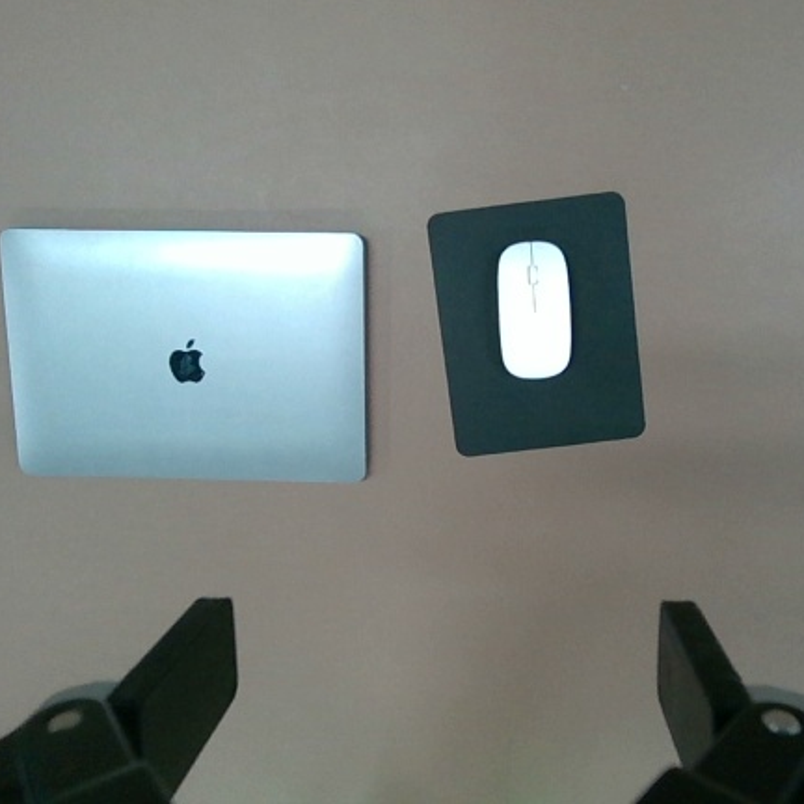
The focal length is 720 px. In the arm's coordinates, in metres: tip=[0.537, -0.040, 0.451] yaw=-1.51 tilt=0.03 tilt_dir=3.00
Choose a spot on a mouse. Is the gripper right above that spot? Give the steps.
Mouse: at (536, 308)
Going straight down, the gripper lands at: (482, 378)
Gap right in the image: about 0.046 m
Gap up in the image: about 0.060 m
Image right, in the arm's axes = (cos(yaw), sin(yaw)) = (cos(-1.51), sin(-1.51)) = (0.061, -0.998)
Image up, in the arm's axes = (-sin(yaw), cos(yaw)) = (0.998, 0.061)
Move = gap right * image right + gap up * image up = 0.046 * (0.061, -0.998) + 0.060 * (0.998, 0.061) = (0.063, -0.042) m
Target = tip + move = (0.537, -0.040) + (0.063, -0.042) = (0.600, -0.082) m
Length of the move = sqrt(0.063^2 + (-0.042)^2) = 0.076 m
Lined up (within 0.02 m)? 0.076 >= 0.02, so no
